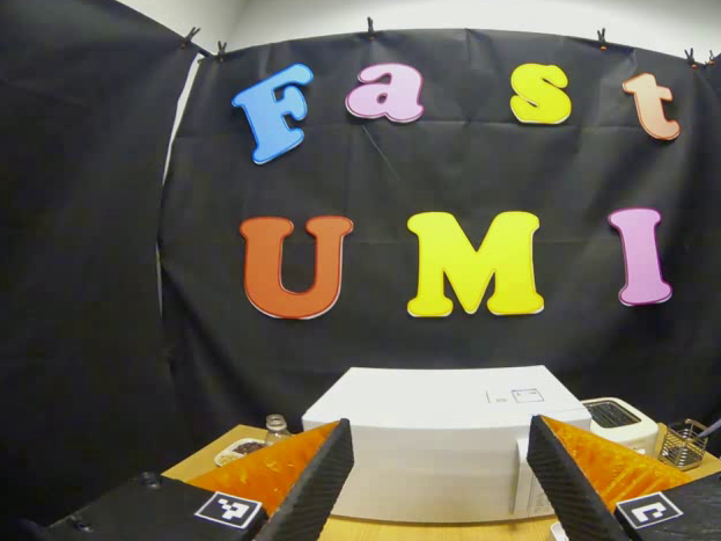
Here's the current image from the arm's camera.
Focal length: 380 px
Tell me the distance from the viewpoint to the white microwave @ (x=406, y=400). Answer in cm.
Approximately 52.6 centimetres
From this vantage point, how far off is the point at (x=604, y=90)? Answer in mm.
Approximately 811 millimetres
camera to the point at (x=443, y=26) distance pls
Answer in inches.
Approximately 39.8 inches
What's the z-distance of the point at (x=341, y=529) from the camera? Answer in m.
Approximately 0.448 metres
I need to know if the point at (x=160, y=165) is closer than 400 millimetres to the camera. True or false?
False
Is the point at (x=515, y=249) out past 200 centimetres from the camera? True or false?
False
